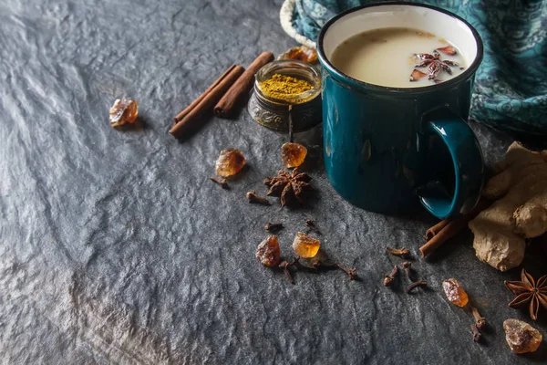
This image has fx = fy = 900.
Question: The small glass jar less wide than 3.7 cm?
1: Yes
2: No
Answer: 2

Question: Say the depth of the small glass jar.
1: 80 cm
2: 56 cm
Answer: 2

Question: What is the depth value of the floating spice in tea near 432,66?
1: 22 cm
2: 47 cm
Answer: 2

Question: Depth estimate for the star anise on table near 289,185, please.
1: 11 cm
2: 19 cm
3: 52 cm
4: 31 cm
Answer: 3

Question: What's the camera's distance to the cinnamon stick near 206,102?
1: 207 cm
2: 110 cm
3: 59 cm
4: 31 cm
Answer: 3

